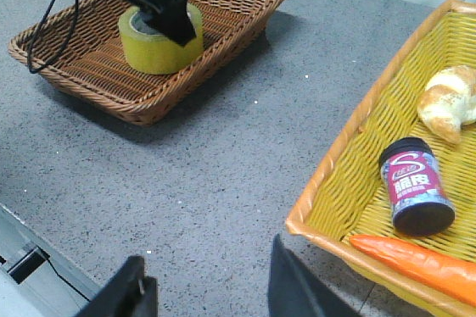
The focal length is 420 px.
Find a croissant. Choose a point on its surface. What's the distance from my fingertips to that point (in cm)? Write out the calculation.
Where the fingertips would meet: at (212, 283), depth: about 11.7 cm
Croissant: at (446, 107), depth: about 42.3 cm
Forward = object depth - fingertip depth = 42.3 - 11.7 = 30.6 cm
Right of the fingertips: about 24.2 cm
Down from the fingertips: about -9.4 cm
Total distance = sqrt(forward^2 + right^2 + down^2) = sqrt(30.6^2 + 24.2^2 + (-9.4)^2) = 40.1 cm
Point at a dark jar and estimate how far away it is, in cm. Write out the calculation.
Pixel: (422, 210)
Opposite edges: (396, 141), (430, 233)
Apparent size = sqrt((430 - 396)^2 + (233 - 141)^2) = 98 px
Real size: about 8.6 cm
Distance from the camera = focal length * real size / apparent size = 420 * 8.6 / 98 = 36.9 cm
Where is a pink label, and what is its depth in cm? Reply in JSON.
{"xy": [411, 170], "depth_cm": 36.2}
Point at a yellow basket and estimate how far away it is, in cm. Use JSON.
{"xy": [343, 202], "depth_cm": 36.8}
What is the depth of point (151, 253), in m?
0.387
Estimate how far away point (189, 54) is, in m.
0.547
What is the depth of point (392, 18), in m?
0.635
